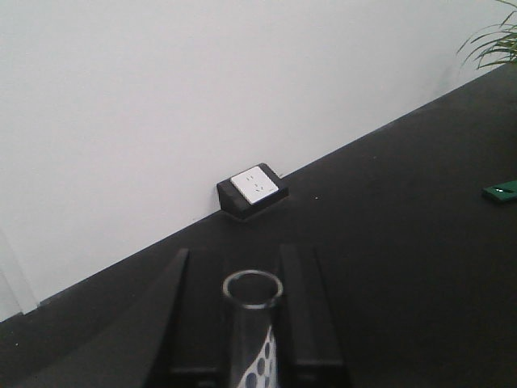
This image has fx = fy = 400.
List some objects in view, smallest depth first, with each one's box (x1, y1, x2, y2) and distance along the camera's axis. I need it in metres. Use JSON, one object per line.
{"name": "green plastic card", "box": [482, 180, 517, 202], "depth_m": 0.798}
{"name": "green plant", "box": [457, 0, 517, 69], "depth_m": 1.512}

